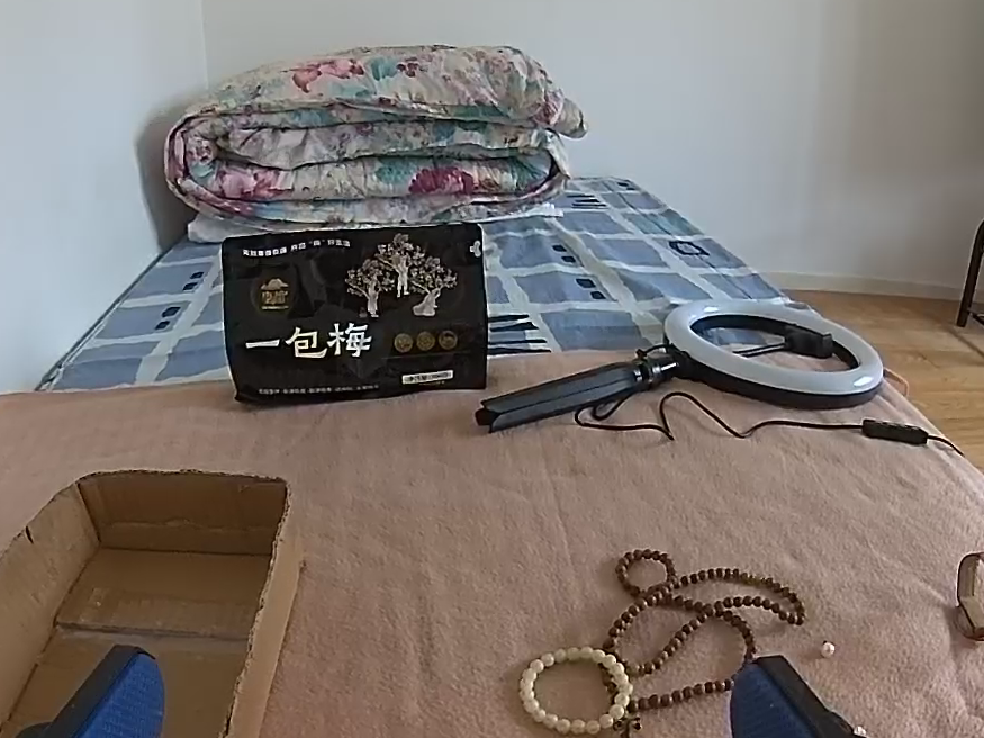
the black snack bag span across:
14.9 cm
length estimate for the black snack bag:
23.4 cm
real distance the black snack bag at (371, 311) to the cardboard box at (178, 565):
28.6 cm
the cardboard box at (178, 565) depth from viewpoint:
43.9 cm
